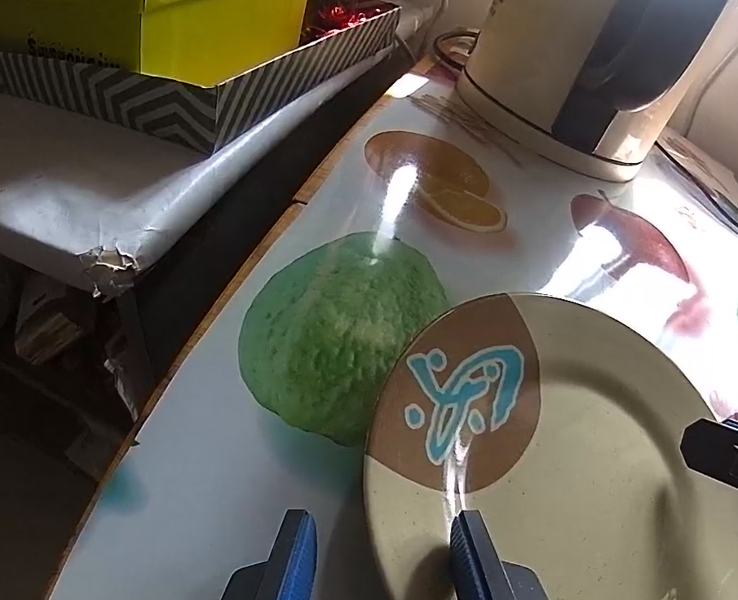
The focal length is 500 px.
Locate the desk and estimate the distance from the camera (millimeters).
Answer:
[187,469], 129 millimeters

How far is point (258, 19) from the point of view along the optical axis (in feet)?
0.85

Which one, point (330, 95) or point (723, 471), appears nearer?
point (723, 471)

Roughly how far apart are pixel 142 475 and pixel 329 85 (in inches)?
10.47

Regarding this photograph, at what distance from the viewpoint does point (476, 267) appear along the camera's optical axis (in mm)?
207

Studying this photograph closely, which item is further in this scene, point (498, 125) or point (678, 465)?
point (498, 125)

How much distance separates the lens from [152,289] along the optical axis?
22.4 centimetres

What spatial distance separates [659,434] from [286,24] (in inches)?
12.14

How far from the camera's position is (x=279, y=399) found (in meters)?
0.15

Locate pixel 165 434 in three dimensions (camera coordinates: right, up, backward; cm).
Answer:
(-6.0, -3.7, -13.4)

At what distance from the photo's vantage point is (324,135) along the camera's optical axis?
301 mm

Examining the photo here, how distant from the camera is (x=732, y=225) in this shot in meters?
0.34

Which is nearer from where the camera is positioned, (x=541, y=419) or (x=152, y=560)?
(x=152, y=560)

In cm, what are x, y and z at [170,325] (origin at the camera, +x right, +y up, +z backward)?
(-9.7, -1.0, -23.3)

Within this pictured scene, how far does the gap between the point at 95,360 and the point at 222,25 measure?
13.03 inches

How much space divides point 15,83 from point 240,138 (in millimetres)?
167

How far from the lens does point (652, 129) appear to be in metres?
0.28

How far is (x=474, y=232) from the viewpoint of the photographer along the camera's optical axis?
0.22 meters
